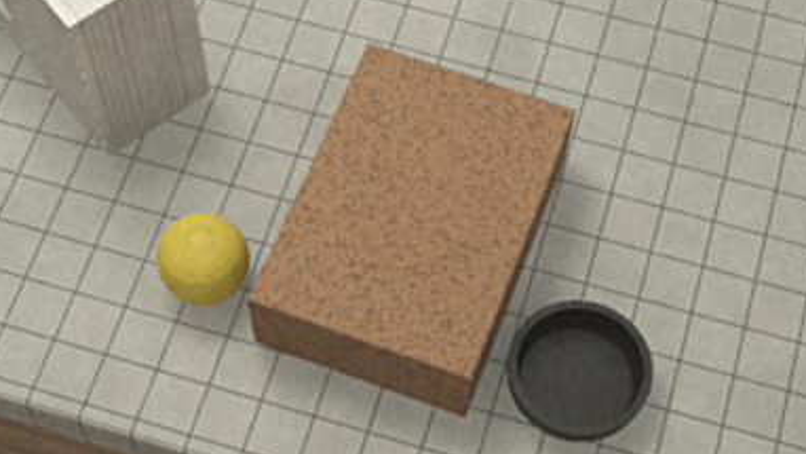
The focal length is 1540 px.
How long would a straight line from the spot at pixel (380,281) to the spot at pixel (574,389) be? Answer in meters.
~0.097 metres.
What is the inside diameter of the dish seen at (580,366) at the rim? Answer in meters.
~0.053 metres.
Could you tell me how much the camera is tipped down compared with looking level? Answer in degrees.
~62°.
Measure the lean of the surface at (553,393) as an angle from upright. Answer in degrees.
~90°.
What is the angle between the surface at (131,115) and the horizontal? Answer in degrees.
~90°.
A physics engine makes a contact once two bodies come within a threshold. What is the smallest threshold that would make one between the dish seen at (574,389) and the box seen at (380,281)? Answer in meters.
~0.008 metres.
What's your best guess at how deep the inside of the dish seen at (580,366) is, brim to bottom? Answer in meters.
~0.016 metres.
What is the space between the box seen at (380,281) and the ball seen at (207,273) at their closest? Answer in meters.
~0.011 metres.
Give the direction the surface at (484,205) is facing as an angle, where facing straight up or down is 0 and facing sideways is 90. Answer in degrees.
~0°.
